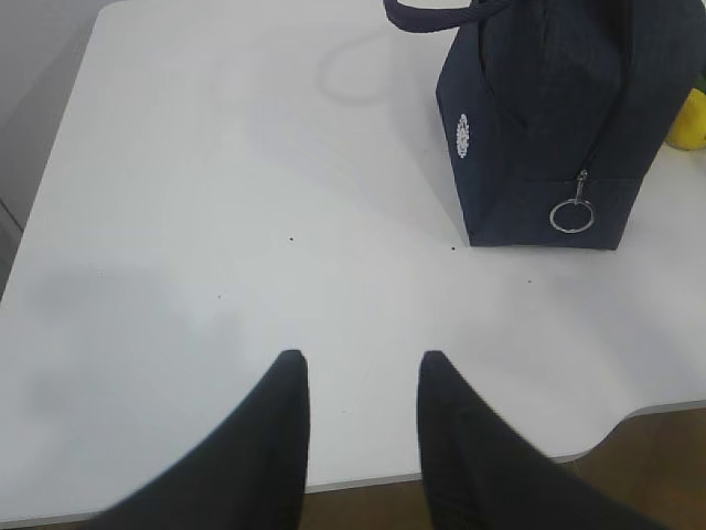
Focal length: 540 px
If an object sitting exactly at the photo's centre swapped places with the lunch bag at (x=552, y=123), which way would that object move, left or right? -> Right
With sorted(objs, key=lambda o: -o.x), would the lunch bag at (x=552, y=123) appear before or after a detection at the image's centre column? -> Before
